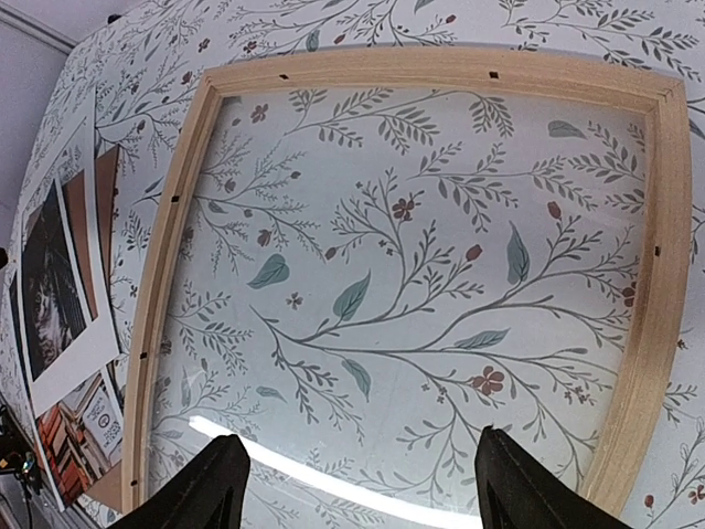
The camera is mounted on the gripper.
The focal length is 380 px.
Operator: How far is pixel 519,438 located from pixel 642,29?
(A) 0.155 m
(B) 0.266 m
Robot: B
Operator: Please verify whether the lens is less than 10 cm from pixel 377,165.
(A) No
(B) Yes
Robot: A
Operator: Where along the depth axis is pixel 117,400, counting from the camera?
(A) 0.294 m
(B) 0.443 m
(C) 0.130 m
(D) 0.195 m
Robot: A
